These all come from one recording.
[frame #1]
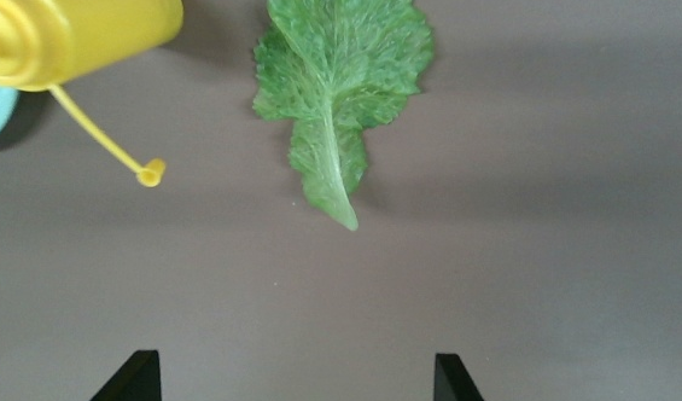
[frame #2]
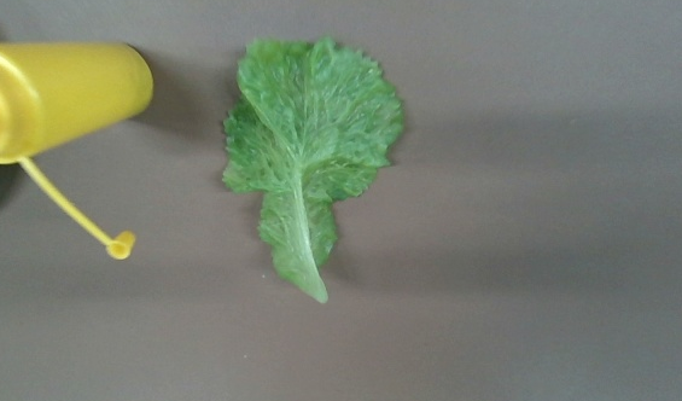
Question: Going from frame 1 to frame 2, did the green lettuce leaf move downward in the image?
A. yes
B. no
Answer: A

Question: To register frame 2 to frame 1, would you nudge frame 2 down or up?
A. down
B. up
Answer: B

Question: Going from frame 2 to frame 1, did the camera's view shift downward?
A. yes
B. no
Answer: A

